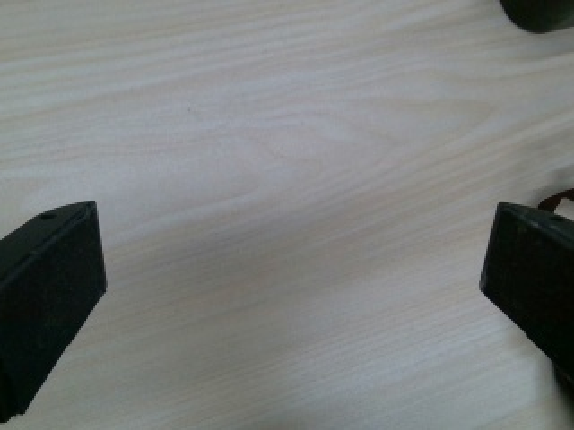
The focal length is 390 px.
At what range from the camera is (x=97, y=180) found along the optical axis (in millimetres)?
161

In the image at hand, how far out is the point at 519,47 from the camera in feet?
0.69

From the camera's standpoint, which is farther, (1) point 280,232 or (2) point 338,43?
(2) point 338,43

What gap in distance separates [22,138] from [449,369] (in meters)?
0.21

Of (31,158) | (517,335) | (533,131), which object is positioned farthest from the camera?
(533,131)

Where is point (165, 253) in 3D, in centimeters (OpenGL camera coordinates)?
(-5.1, -1.6, -16.0)

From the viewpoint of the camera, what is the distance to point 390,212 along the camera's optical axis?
181mm

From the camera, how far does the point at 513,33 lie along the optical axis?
21.3 cm

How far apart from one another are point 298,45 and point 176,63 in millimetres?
59

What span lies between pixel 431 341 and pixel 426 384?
0.059 ft

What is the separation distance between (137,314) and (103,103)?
3.68 inches

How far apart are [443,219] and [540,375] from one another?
0.263 feet

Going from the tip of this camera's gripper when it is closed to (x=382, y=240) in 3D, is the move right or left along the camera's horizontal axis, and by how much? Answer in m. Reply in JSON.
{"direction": "right", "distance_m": 0.039}

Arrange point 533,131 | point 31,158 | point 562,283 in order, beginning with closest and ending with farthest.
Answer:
point 562,283
point 31,158
point 533,131

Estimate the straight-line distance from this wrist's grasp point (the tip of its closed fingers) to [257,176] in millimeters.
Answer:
67

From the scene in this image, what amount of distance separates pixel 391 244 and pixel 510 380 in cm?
7.8

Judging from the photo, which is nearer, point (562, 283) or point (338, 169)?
point (562, 283)

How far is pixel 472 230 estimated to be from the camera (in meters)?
0.19

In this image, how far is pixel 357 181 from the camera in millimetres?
181

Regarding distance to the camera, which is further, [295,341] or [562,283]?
[295,341]

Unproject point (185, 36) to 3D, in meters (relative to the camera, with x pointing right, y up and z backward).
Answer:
(-0.048, 0.084, -0.181)

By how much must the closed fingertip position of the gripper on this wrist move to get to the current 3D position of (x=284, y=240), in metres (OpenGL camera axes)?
(-0.005, -0.009, -0.058)

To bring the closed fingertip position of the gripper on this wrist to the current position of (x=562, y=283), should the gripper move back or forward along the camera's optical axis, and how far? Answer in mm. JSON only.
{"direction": "back", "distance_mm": 36}

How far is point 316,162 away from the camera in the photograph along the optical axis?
0.18m

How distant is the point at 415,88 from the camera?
0.20 m

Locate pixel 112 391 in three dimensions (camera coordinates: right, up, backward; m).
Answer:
(-0.068, -0.068, -0.146)

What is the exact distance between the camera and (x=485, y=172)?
0.19m
